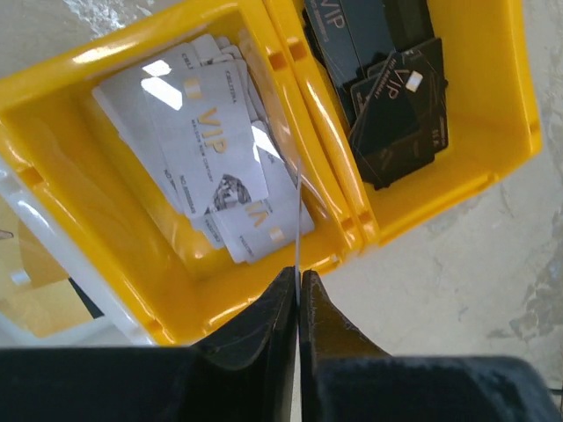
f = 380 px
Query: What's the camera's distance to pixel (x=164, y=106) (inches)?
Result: 8.8 inches
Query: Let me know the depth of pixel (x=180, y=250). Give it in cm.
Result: 26.3 centimeters
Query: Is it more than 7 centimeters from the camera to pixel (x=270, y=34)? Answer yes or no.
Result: yes
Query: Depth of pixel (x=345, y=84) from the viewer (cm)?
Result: 23.5 centimeters
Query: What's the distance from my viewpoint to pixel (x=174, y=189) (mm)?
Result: 242 millimeters
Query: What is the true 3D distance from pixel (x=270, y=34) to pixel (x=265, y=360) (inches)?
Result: 5.4 inches
